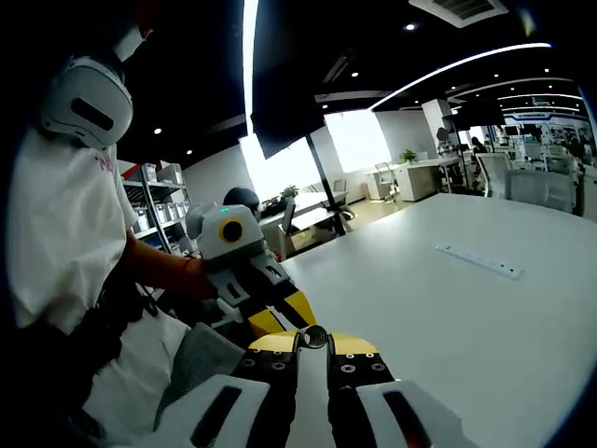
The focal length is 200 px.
The camera depth at the spot at pixel (354, 113) is 431.0 cm.
Along the camera's viewing axis, the spot at pixel (378, 172) is 423.5 cm out.
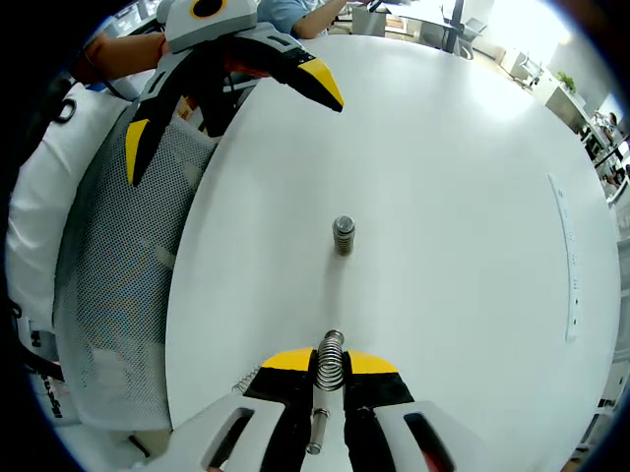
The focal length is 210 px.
The camera depth at the spot at pixel (328, 218) is 20.2 cm.
Along the camera's viewing axis, the spot at pixel (250, 105) is 26.6 cm out.
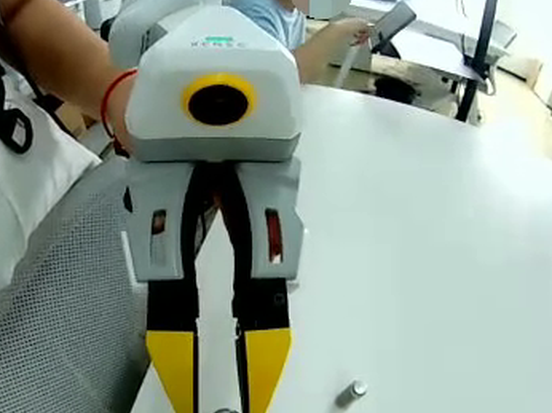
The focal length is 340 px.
The camera depth at the spot at pixel (149, 386) is 27.6 cm.
Along the camera's viewing axis, the spot at pixel (190, 24) is 11.7 cm out.
